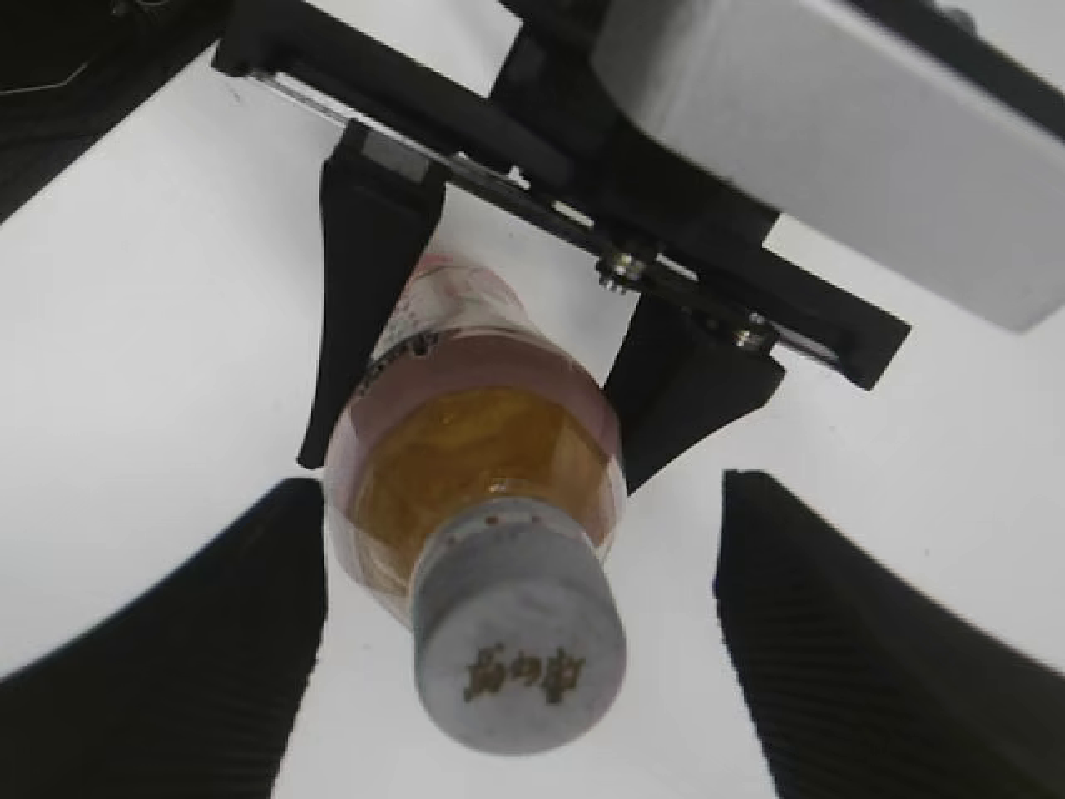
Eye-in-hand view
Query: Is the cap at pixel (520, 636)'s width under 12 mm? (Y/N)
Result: N
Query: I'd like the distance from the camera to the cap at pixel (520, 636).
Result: 100 mm
